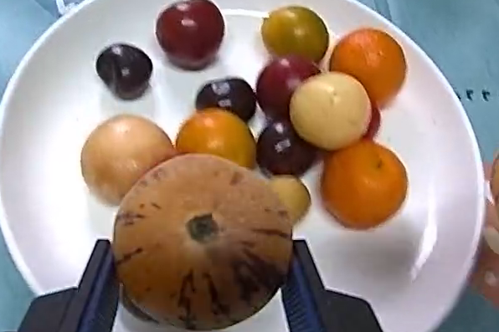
Q1. With only the camera's flash lighting them and equally reflective surfaces, which should I tell someone will look dimmer, the dark wrinkled round fruit located at (228, 94) or the brown speckled melon?
A1. The dark wrinkled round fruit

Q2. Moving at the same steady speed straight from the camera, which could the gripper reach first, the dark wrinkled round fruit located at (228, 94) or the brown speckled melon?
A2. The brown speckled melon

